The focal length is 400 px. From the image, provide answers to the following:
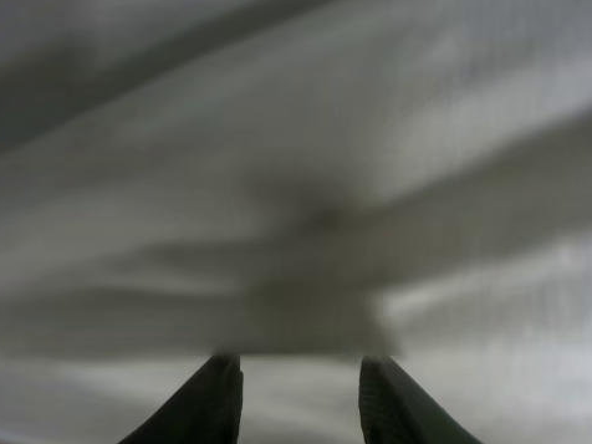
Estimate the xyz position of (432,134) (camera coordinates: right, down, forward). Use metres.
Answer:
(0.022, -0.014, 0.065)

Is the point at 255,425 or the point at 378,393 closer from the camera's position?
the point at 378,393

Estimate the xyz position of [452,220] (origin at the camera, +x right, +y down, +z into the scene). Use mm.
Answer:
(29, 0, 73)

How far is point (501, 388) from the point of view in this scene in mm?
98

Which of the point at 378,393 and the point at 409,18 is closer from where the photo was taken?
the point at 409,18

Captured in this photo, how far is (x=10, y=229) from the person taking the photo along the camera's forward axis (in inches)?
3.85

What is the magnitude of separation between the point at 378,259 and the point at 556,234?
32mm

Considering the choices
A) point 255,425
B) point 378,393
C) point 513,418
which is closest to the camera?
point 378,393

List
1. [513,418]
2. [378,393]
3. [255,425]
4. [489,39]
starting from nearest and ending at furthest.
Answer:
[489,39]
[378,393]
[513,418]
[255,425]

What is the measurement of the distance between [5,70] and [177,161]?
3.4cm

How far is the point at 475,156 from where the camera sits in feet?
0.21

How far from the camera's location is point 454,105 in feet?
0.20

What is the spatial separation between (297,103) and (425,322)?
0.06 metres

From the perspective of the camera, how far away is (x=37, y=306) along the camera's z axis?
114mm

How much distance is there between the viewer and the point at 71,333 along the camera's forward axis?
11.9cm

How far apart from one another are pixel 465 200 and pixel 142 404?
0.405ft

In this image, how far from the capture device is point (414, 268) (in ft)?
0.27

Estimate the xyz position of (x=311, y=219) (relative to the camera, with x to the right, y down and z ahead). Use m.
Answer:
(0.003, 0.000, 0.079)

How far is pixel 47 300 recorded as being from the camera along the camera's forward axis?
11.2 centimetres

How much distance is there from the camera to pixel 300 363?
10.7 cm

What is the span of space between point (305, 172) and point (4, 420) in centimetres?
17.4

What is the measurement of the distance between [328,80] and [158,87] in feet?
0.10

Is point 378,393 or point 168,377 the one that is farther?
point 168,377
